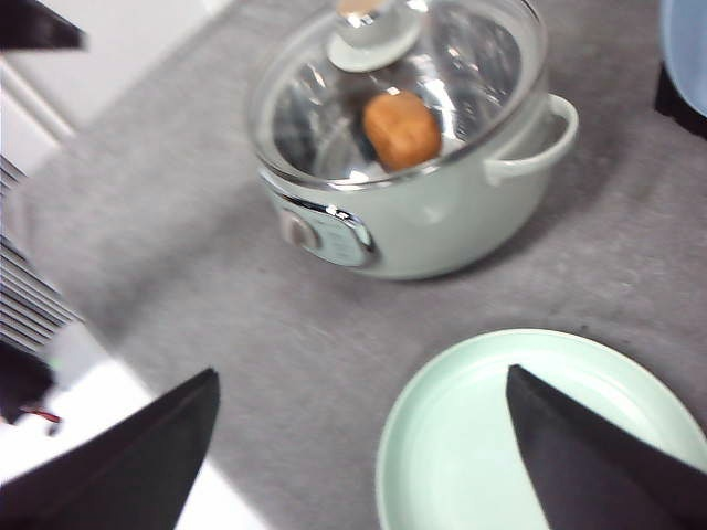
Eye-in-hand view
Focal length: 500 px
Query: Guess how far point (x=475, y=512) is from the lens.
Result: Roughly 32.3 cm.
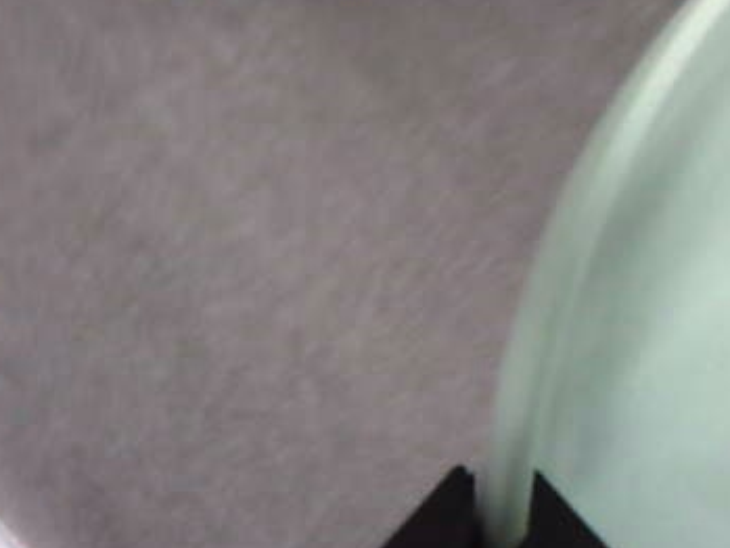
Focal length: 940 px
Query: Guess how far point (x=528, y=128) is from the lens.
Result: Roughly 32.3 cm.
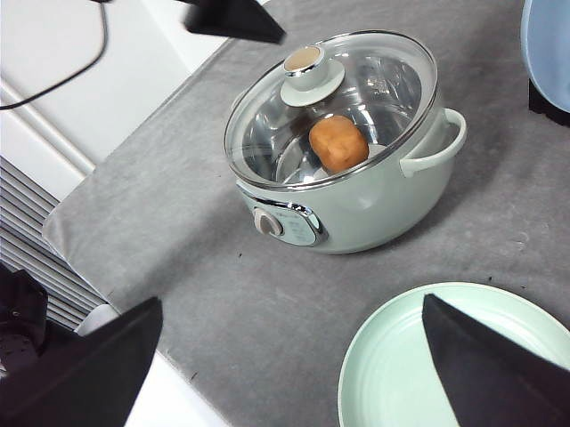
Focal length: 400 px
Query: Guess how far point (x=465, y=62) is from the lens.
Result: Roughly 59.1 cm.
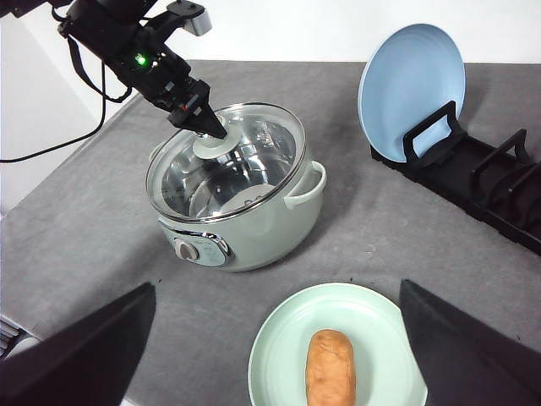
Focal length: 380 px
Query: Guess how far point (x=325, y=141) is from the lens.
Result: Roughly 72.2 cm.
